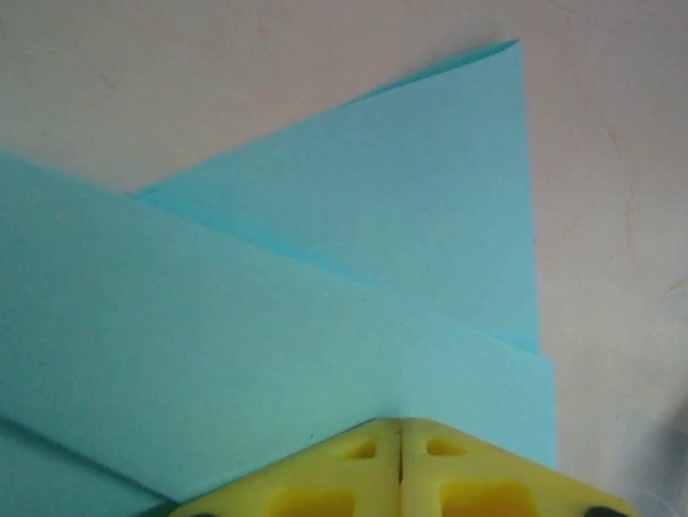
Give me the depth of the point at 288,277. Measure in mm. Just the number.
73
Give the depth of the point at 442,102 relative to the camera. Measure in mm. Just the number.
81
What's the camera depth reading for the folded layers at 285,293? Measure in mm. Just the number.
73
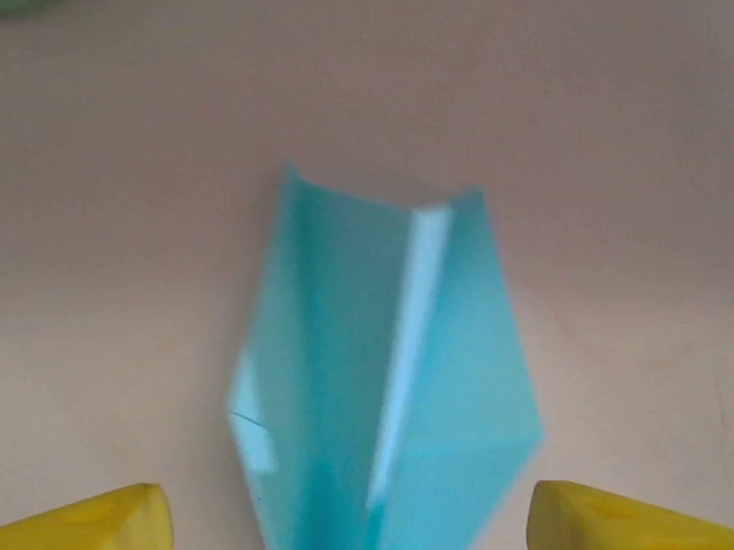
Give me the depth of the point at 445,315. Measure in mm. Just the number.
236
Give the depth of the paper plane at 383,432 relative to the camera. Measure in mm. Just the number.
191
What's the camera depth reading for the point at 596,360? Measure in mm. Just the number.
246
